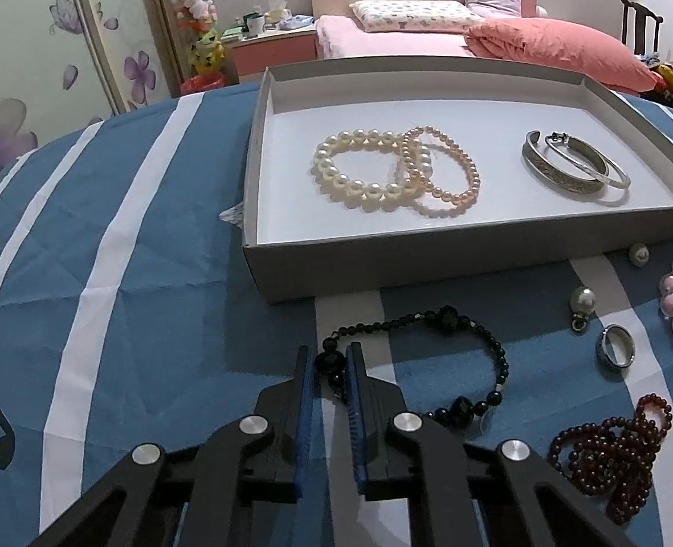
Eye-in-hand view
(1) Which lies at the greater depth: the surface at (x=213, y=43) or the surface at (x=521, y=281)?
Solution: The surface at (x=213, y=43) lies farther out.
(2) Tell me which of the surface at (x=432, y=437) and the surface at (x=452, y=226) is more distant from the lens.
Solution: It's the surface at (x=452, y=226).
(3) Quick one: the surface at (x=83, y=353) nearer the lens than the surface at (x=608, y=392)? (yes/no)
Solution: no
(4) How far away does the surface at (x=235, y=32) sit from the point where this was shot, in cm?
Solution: About 149.0 centimeters from the camera.
